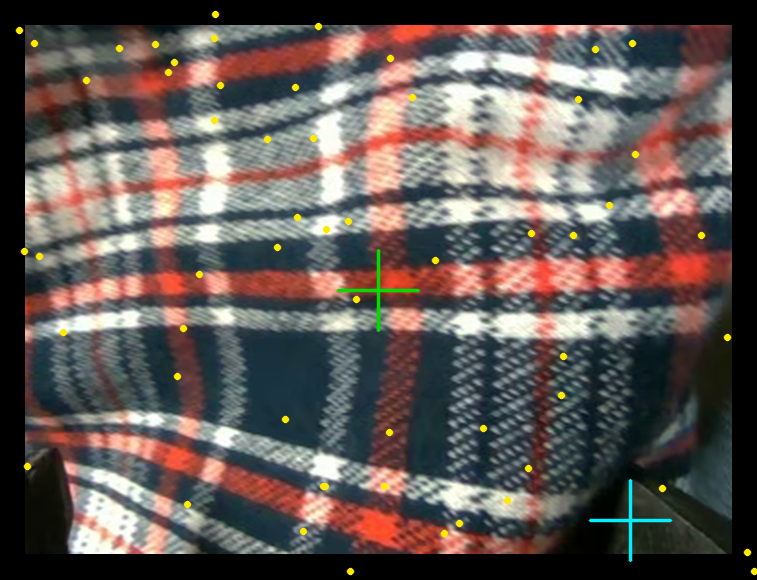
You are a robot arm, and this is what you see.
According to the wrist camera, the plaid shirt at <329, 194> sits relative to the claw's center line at 3.8 cm up.
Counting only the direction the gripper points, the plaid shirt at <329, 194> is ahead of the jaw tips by 2.0 cm.
